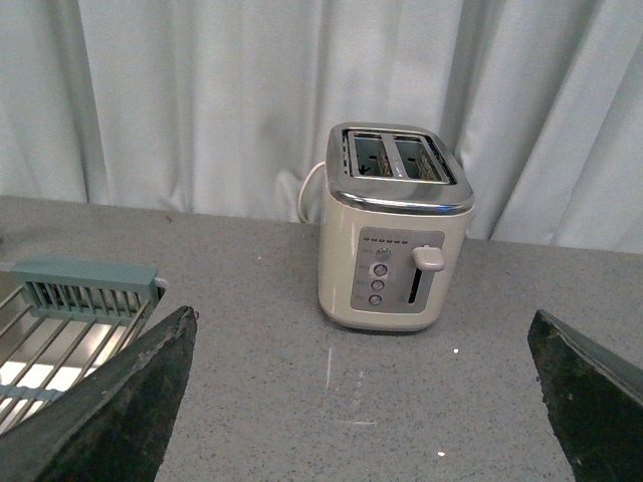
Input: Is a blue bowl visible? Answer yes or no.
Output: no
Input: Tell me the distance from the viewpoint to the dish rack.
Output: 526 millimeters
